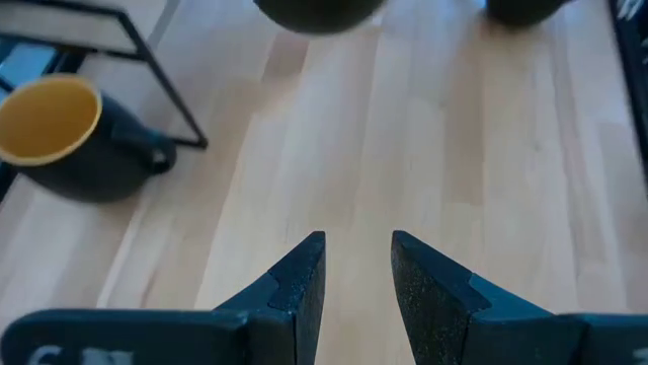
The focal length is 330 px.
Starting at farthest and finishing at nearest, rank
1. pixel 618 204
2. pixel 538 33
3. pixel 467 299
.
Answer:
pixel 538 33 → pixel 618 204 → pixel 467 299

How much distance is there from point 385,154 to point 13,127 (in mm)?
352

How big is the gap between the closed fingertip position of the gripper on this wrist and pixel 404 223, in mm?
251

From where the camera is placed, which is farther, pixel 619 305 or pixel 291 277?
pixel 619 305

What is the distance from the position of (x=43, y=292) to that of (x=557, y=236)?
1.726 ft

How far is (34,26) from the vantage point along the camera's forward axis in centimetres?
25.1

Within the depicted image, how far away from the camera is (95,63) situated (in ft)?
1.41

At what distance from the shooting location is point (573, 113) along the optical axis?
410mm

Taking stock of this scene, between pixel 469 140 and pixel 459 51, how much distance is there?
0.462 ft

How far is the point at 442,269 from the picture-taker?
0.250 ft

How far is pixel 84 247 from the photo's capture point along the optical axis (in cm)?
33.4

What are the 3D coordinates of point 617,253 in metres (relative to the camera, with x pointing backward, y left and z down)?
(-0.341, -0.305, 0.072)

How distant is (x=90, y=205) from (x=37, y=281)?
85mm

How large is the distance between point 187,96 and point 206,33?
0.11 meters

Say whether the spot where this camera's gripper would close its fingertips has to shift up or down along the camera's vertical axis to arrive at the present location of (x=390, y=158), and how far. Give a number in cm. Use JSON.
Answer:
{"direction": "up", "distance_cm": 5.0}

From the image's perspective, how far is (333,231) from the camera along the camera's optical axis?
34.5 cm

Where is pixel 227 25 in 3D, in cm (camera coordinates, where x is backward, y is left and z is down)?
(-45.7, 14.0, -22.4)

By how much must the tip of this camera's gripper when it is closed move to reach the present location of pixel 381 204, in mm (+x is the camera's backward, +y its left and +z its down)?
(-248, -49, 1)

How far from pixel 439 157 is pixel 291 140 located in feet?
0.57

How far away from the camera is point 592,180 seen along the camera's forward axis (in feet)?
1.23

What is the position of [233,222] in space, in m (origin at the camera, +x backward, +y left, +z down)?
(-0.346, 0.099, 0.039)

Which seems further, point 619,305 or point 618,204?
point 618,204

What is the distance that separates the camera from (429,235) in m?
0.34

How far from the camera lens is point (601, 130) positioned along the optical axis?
0.40 m

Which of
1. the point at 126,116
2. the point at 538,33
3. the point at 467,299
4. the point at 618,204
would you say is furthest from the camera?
the point at 538,33

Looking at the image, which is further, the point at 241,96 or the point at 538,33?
the point at 538,33

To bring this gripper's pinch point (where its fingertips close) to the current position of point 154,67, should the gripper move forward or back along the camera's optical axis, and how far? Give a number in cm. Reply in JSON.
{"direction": "forward", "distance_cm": 15.0}
